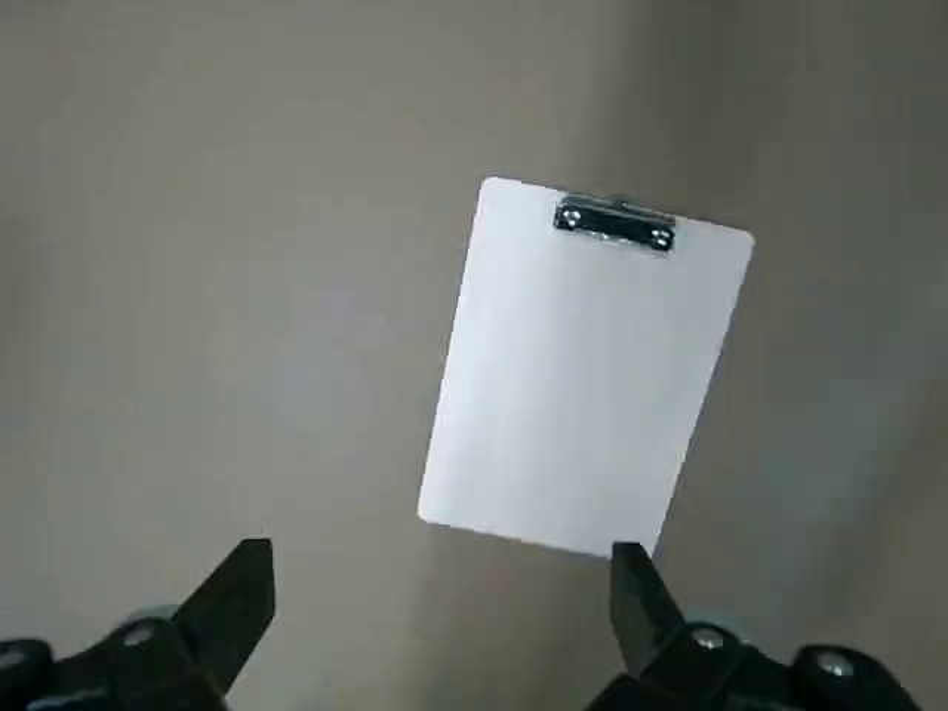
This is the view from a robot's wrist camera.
sideways offset the paper near (x=585, y=384) vs gripper
Roughly is fine. Answer in a sentence.
That's 4 in right.

What is the remaining forward travel for the fingers to reach the paper near (x=585, y=384)? Roughly is fine. Tell me briefly.
The paper near (x=585, y=384): 13 in.

